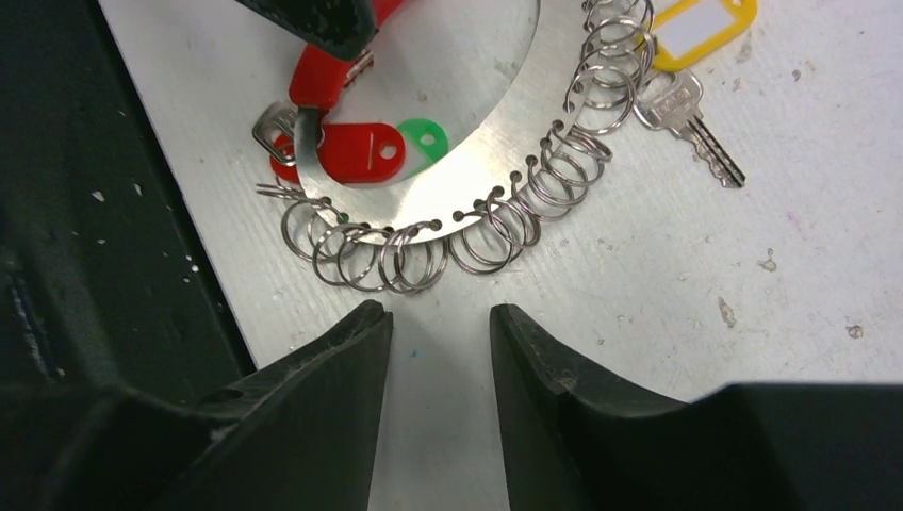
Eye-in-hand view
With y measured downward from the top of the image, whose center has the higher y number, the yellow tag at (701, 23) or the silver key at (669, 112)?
the silver key
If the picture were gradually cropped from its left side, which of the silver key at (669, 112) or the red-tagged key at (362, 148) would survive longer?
the silver key
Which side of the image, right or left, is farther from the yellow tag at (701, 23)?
left
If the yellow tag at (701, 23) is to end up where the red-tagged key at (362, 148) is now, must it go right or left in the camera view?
left
